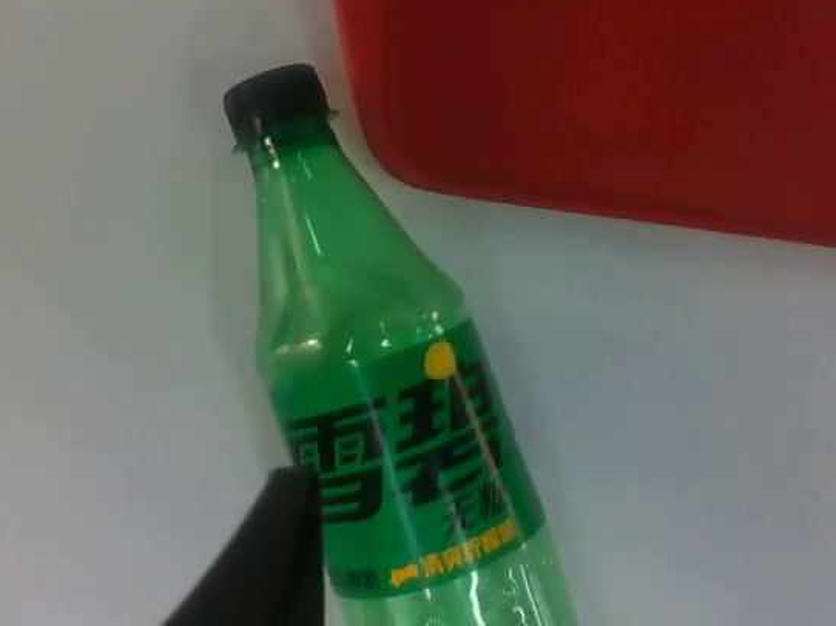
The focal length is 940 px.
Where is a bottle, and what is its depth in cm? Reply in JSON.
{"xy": [375, 370], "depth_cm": 23.7}
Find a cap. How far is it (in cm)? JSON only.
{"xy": [283, 94], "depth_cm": 25.4}
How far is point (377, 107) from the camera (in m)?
0.285
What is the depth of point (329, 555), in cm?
24.6
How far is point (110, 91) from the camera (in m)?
0.283
